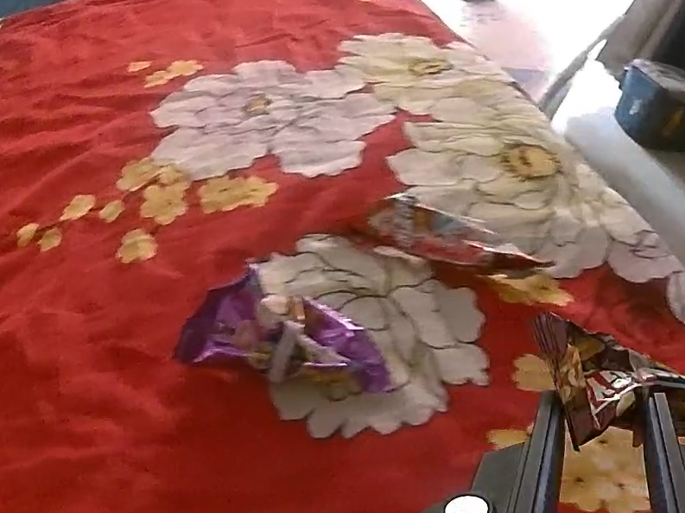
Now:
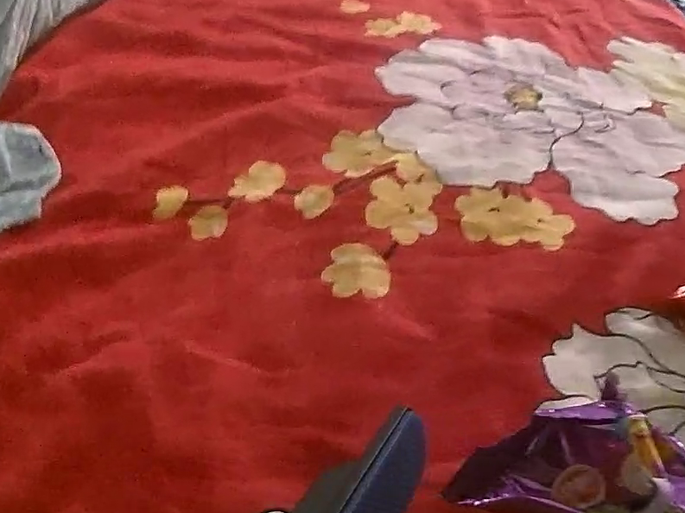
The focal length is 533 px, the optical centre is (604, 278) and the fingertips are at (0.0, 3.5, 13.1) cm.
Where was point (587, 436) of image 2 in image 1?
[240, 298]
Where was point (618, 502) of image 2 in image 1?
[264, 339]
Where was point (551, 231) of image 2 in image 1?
[260, 195]
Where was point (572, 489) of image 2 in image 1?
[243, 339]
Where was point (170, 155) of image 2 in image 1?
[23, 205]
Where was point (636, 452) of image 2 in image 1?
[286, 313]
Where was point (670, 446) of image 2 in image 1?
[316, 309]
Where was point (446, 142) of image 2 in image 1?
[195, 152]
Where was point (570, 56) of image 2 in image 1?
[303, 63]
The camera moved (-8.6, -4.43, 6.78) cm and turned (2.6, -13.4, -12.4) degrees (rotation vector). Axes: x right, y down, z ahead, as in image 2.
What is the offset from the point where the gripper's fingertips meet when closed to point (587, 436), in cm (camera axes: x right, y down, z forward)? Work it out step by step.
Same point in image 1: (240, 298)
Lens distortion: too large to triangulate
Estimated depth ≈ 11.5 cm
Right of the camera = (x - centre x) × depth / focal length = (587 - 604) × 11.5 / 533 = -0.4 cm
Down from the camera = (y - centre y) × depth / focal length = (436 - 278) × 11.5 / 533 = 3.4 cm
From the fingertips = (right, down, depth) - fingertips = (-0.4, 3.4, 11.5) - (0.0, 3.5, 13.1) = (-0.4, -0.1, -1.6) cm
Is that point where the fingertips would close? yes
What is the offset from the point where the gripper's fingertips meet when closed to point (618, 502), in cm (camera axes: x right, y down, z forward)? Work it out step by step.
Same point in image 1: (264, 339)
Lens distortion: too large to triangulate
Estimated depth ≈ 11.5 cm
Right of the camera ≈ 0.3 cm
Down from the camera ≈ 5.1 cm
From the fingertips = (right, down, depth) - fingertips = (0.3, 5.1, 11.5) - (0.0, 3.5, 13.1) = (0.3, 1.6, -1.6) cm
Is that point where the fingertips would close? maybe
